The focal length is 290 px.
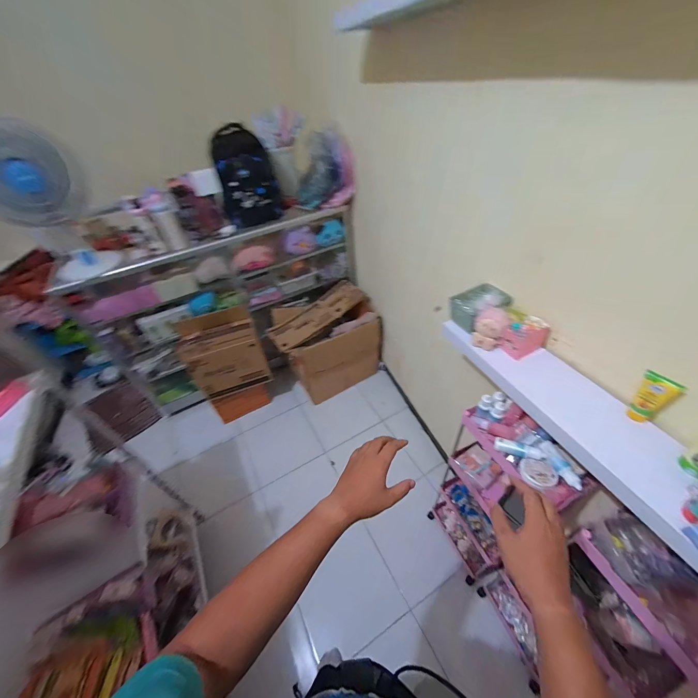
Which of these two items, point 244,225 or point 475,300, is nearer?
point 475,300

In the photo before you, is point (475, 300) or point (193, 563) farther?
point (193, 563)

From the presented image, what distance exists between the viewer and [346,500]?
456 mm

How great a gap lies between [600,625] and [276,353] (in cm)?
173.3

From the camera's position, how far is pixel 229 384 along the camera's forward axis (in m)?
1.62

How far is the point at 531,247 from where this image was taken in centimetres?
96.4

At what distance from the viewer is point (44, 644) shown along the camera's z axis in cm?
66.2

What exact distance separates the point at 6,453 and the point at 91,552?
443 mm

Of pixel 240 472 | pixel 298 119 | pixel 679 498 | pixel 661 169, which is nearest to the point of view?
pixel 679 498

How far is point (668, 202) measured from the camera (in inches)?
28.80

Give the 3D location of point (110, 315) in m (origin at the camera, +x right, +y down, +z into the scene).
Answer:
(-1.163, -0.165, 1.434)

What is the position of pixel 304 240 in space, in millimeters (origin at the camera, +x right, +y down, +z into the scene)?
(-264, -650, 1757)

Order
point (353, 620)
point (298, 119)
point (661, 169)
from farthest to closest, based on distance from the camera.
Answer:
1. point (298, 119)
2. point (353, 620)
3. point (661, 169)

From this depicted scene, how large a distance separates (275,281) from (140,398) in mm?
1093

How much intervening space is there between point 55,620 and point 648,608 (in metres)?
1.26

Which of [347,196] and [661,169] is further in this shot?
[347,196]

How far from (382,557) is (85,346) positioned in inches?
87.61

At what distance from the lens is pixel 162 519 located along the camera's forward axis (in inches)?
49.12

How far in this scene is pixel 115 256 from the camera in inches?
53.49

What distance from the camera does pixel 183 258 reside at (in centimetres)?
143.0

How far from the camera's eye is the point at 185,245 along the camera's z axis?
1.54 m

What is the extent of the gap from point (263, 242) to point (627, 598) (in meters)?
1.84

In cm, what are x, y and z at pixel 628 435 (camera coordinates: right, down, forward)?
(55.5, 17.2, 58.3)
